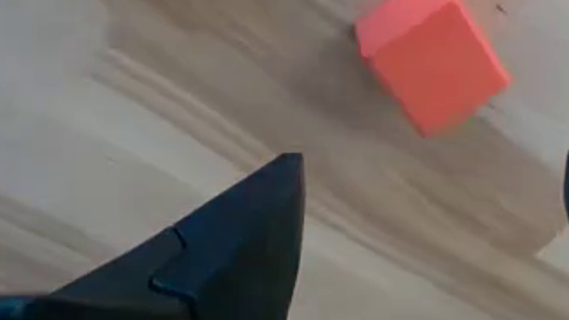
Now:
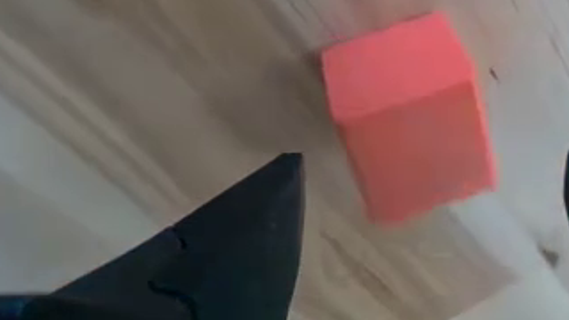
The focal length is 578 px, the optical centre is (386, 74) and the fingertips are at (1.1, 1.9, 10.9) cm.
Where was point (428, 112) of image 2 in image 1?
[433, 39]
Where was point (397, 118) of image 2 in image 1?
[408, 46]
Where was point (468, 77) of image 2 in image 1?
out of view
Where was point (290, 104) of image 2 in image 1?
[347, 73]
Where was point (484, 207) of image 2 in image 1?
[523, 117]
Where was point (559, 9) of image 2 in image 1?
out of view
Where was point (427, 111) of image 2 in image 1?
[432, 38]
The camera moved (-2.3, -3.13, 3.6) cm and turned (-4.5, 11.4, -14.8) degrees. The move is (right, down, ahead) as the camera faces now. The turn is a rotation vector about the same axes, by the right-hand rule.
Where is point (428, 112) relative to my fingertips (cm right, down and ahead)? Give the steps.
In image 1: (433, 39)
Lens distortion: small
Corrected for the turn = (433, 39) rotated by (4.5, -11.4, 14.8) degrees = (332, -8)
Shift in y = -8 − 112 = -120 px
Pixels from centre = -8 − 74 = -82 px
Depth = (focal length × move down − pixels from centre × move ahead) ÷ shift = (578 × (-3.13) − (-82) × 3.6) ÷ (-120) = (-1809.14 − (-295.2)) ÷ (-120) = -1513.94 ÷ (-120) = 12.6 cm
Right of the camera = (x − centre x) × depth ÷ focal length = (428 − 386) × 12.6 ÷ 578 = 0.9 cm
Down from the camera = (y − centre y) × depth ÷ focal length = (112 − 74) × 12.6 ÷ 578 = 0.8 cm
Offset = (right, down, depth) − fingertips = (0.9, 0.8, 12.6) − (1.1, 1.9, 10.9) = (-0.2, -1.1, 1.7) cm
If I closed now, would that point be between the fingertips? no
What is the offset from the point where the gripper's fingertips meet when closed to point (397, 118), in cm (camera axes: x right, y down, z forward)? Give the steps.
In image 1: (408, 46)
Lens distortion: small
Corrected for the turn = (408, 46) rotated by (4.5, -11.4, 14.8) degrees = (306, -8)
Shift in y = -8 − 118 = -126 px
Pixels from centre = -8 − 74 = -82 px
Depth = (focal length × move down − pixels from centre × move ahead) ÷ shift = (578 × (-3.13) − (-82) × 3.6) ÷ (-126) = (-1809.14 − (-295.2)) ÷ (-126) = -1513.94 ÷ (-126) = 12.0 cm
Right of the camera = (x − centre x) × depth ÷ focal length = (397 − 386) × 12.0 ÷ 578 = 0.2 cm
Down from the camera = (y − centre y) × depth ÷ focal length = (118 − 74) × 12.0 ÷ 578 = 0.9 cm
Offset = (right, down, depth) − fingertips = (0.2, 0.9, 12.0) − (1.1, 1.9, 10.9) = (-0.9, -1.0, 1.1) cm
If I closed now, would that point be between the fingertips? maybe
